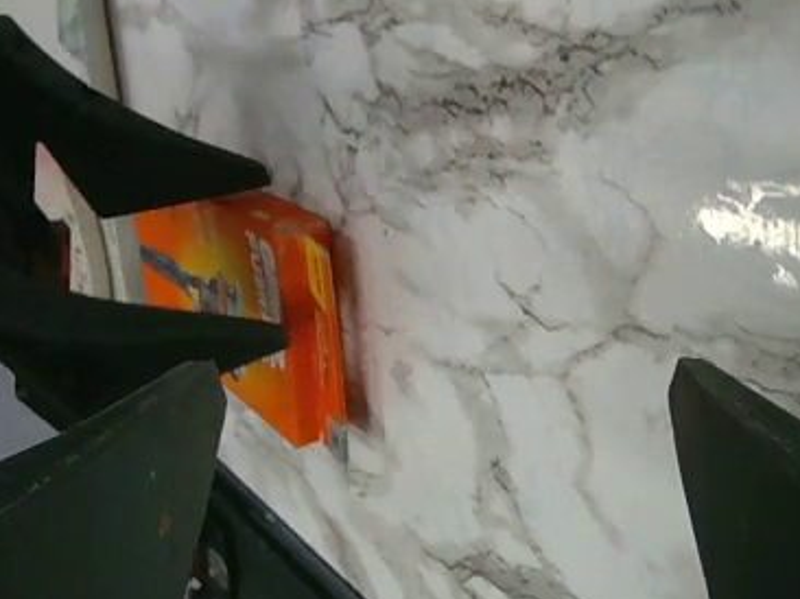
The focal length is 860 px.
(1) In 3D, how far are the fingertips from the orange pack, in cm? Say it as you would aloud.
Solution: Twenty-four centimetres.
